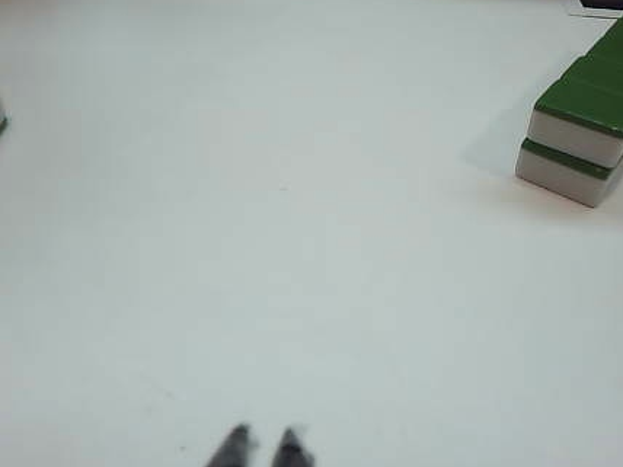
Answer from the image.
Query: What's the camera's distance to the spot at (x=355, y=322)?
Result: Approx. 266 mm.
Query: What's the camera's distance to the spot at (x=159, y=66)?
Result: Approx. 421 mm.
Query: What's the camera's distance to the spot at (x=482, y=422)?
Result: Approx. 234 mm.
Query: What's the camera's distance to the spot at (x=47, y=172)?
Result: Approx. 335 mm.
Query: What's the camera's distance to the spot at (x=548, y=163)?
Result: Approx. 326 mm.
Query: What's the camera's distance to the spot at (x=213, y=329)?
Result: Approx. 262 mm.
